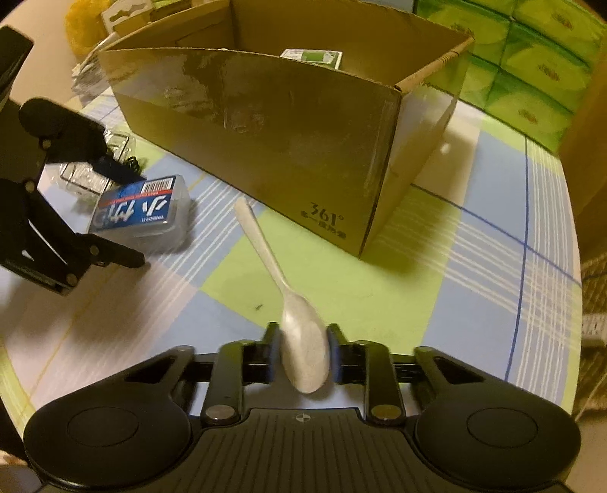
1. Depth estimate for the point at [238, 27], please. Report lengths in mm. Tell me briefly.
The estimated depth of the point at [238, 27] from the camera is 321 millimeters.
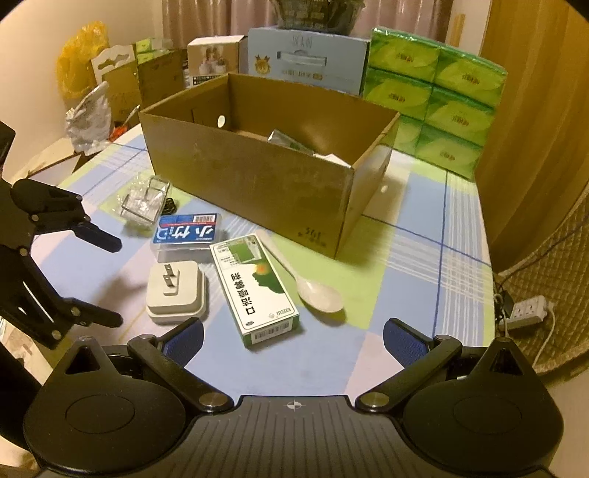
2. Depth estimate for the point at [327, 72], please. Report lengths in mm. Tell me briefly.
The estimated depth of the point at [327, 72] from the camera is 503 millimeters.
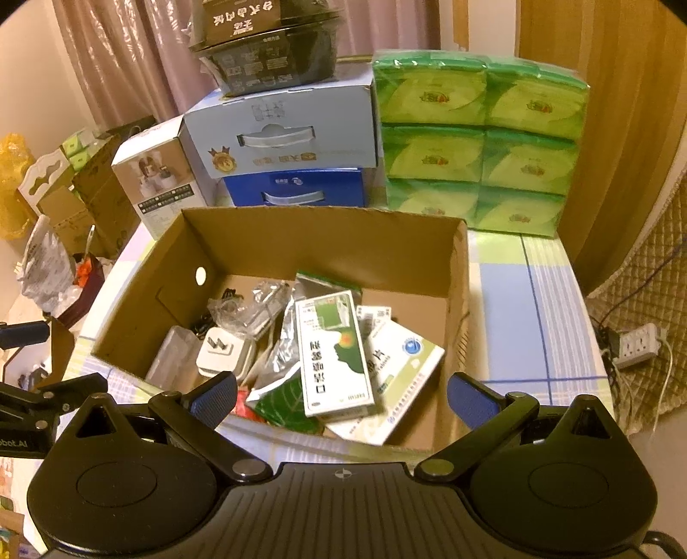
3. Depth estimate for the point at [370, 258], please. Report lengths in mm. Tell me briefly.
The estimated depth of the point at [370, 258] from the camera is 374 millimeters.
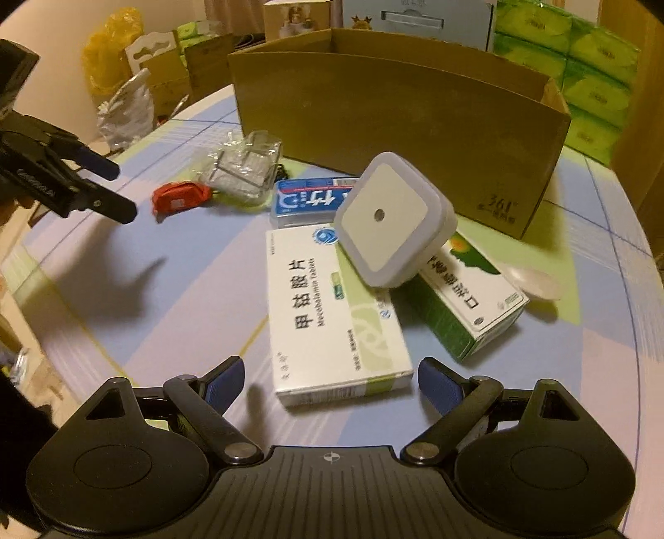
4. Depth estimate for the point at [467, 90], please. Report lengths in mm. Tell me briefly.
The estimated depth of the point at [467, 90] from the camera is 186 millimeters.
